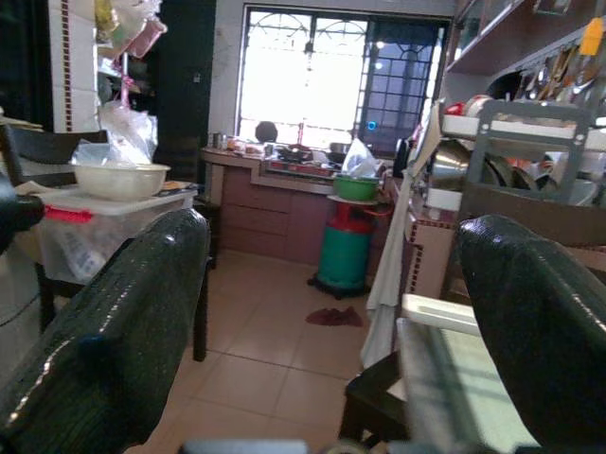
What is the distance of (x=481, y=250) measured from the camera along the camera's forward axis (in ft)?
0.296

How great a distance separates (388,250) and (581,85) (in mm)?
839

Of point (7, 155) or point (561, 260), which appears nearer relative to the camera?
point (561, 260)

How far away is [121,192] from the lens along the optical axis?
1081 mm

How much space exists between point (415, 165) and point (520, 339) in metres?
1.131

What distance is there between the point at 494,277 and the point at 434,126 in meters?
1.085

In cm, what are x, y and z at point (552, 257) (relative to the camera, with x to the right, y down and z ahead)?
(4.6, 0.7, 7.1)

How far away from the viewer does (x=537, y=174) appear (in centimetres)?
117.4

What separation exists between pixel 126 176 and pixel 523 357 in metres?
1.144

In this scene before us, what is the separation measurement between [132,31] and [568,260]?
5.575ft

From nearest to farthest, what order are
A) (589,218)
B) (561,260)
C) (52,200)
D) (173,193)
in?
(561,260) → (589,218) → (52,200) → (173,193)

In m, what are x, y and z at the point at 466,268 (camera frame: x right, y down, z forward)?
(0.041, 0.012, 0.098)

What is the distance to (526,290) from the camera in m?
0.072

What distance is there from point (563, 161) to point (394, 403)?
79.7 centimetres

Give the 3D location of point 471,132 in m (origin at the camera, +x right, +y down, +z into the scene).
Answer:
(0.464, -0.247, 1.068)

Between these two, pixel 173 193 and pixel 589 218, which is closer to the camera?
pixel 589 218

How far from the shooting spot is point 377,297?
1407mm

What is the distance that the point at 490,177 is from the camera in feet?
3.542

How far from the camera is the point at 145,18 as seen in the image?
1470 millimetres

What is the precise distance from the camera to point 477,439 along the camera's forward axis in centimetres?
24.2

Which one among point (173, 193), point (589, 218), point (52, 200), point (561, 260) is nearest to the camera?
point (561, 260)

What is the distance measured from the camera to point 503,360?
0.080 meters

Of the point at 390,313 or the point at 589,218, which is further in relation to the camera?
the point at 390,313
